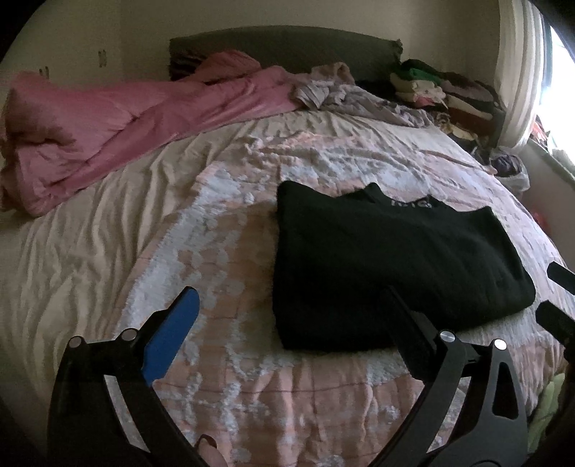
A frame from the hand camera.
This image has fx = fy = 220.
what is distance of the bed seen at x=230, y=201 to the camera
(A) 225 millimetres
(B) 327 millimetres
(B)
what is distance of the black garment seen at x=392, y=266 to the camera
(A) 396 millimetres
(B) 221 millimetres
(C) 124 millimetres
(B)
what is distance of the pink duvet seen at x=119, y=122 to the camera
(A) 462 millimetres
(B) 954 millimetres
(A)
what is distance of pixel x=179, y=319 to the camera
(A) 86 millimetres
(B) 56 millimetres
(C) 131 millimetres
(A)
